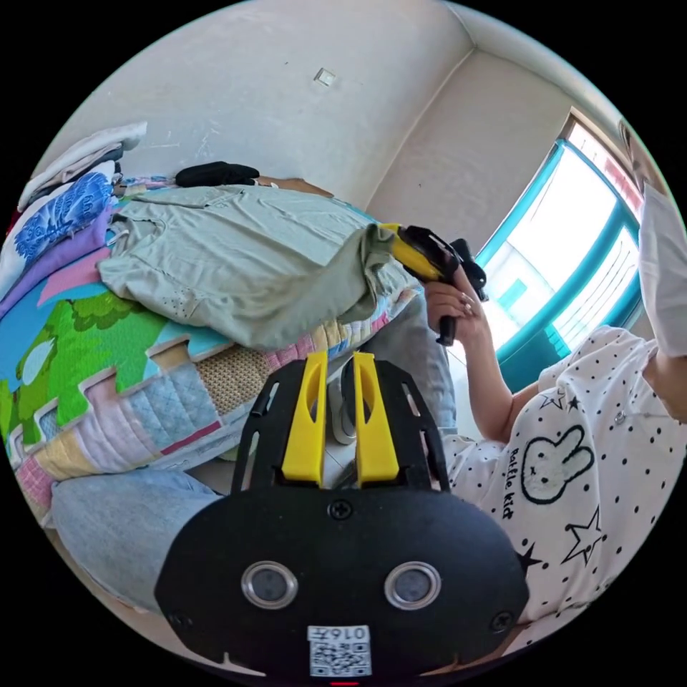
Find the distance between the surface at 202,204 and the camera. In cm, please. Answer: 51.9 centimetres
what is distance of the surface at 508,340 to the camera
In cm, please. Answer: 229.2 centimetres
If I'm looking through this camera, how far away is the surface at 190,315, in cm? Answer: 24.2 centimetres
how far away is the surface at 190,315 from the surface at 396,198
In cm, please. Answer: 304.9 centimetres
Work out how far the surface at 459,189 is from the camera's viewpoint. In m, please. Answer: 1.776 metres
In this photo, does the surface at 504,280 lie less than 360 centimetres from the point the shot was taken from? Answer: Yes
